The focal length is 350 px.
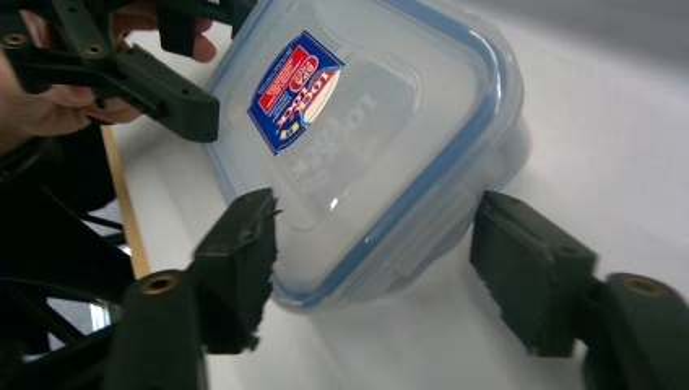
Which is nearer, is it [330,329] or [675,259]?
[675,259]

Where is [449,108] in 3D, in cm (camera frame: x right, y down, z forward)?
(2.4, -1.9, 7.9)

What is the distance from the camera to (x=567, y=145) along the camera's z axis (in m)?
0.12

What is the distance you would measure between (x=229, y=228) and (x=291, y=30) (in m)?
0.10

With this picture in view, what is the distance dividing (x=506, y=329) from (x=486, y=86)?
79 millimetres

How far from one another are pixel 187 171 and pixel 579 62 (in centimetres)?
21.9

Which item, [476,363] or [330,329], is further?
[330,329]

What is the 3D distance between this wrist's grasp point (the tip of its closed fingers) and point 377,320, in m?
0.05

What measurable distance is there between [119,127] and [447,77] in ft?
1.04

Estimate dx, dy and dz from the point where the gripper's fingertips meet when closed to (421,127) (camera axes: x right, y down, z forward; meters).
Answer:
(0.009, -0.022, -0.031)

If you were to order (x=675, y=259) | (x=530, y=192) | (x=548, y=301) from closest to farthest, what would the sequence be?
(x=548, y=301) → (x=675, y=259) → (x=530, y=192)

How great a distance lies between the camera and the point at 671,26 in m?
0.12

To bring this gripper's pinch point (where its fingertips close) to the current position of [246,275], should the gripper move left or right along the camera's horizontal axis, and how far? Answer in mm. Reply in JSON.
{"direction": "left", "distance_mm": 28}

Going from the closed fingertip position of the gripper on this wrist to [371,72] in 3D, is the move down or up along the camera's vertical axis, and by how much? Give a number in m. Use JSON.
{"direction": "up", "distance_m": 0.040}

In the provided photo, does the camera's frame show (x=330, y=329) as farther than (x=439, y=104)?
Yes

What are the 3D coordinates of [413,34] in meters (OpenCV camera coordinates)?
(0.018, -0.041, 0.091)

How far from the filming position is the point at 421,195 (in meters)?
0.08

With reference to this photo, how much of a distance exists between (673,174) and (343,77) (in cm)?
10.7

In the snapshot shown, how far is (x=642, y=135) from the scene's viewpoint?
11.5cm

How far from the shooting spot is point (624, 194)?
0.364ft

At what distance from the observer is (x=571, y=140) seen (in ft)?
0.41

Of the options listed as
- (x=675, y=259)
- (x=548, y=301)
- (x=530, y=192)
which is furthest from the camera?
(x=530, y=192)

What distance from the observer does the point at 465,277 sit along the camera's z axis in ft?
0.41

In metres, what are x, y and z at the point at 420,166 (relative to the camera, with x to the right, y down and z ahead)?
(0.017, -0.006, 0.079)

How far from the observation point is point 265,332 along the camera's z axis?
0.509 ft

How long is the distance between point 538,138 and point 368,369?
0.347 feet

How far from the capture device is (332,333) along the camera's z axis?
140mm
